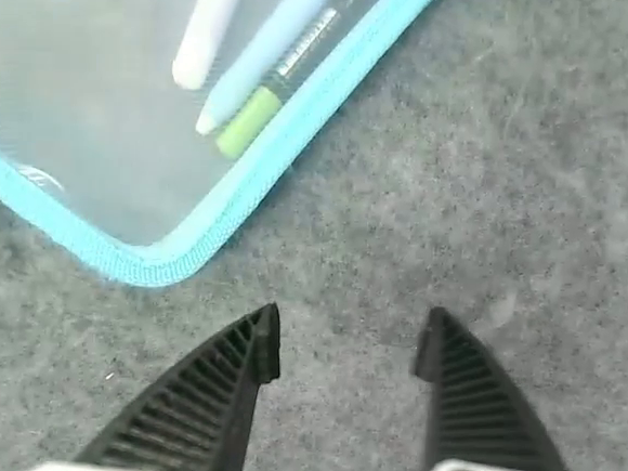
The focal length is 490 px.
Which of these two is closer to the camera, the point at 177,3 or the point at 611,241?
the point at 177,3

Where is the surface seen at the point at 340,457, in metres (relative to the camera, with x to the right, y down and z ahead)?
(0.010, 0.085, 0.185)

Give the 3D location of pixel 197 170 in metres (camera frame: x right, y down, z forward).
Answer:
(-0.041, -0.023, 0.174)

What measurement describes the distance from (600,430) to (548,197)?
0.319 feet

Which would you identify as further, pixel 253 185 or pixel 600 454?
pixel 600 454

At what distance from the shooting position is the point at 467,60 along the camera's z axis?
0.597 ft

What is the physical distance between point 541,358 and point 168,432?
15.6 cm

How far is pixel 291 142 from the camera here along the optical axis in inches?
6.81

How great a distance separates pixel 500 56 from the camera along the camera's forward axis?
183 mm

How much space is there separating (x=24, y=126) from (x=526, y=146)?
180mm

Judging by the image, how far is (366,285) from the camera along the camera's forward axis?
18.3 cm

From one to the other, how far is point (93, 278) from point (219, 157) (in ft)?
0.20

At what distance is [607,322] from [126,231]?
188mm

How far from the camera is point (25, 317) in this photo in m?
0.17

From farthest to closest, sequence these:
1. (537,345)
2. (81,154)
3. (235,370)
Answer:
1. (537,345)
2. (81,154)
3. (235,370)

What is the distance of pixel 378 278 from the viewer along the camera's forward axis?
0.18m

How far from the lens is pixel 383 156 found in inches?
7.14

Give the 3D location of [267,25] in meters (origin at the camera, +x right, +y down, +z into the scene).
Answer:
(-0.016, -0.074, 0.174)

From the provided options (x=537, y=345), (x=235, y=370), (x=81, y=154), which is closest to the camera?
(x=235, y=370)

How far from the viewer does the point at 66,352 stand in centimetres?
17.3

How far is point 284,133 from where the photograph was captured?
172mm

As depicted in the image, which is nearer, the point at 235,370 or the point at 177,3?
the point at 235,370

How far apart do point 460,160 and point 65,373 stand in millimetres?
163
